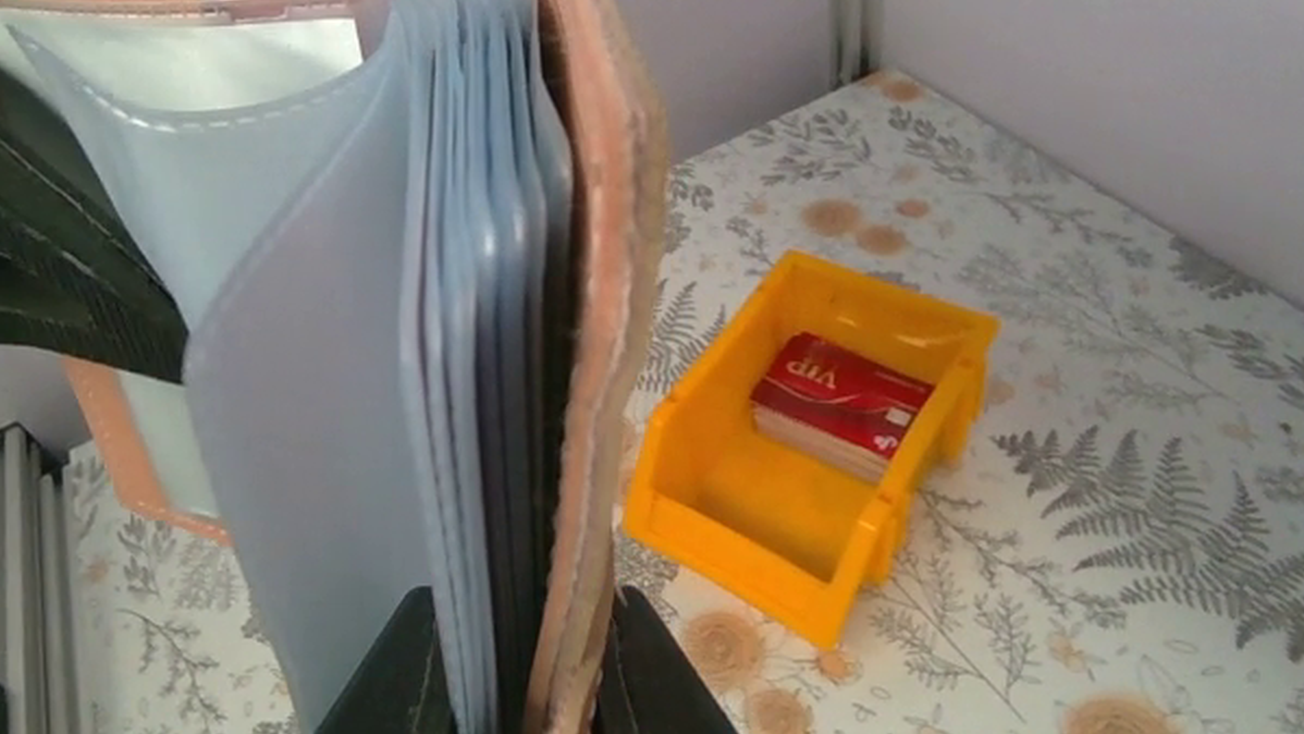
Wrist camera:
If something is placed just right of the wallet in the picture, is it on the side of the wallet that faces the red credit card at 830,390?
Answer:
yes
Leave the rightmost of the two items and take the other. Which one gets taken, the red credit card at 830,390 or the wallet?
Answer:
the wallet
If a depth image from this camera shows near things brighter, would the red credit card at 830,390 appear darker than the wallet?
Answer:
yes
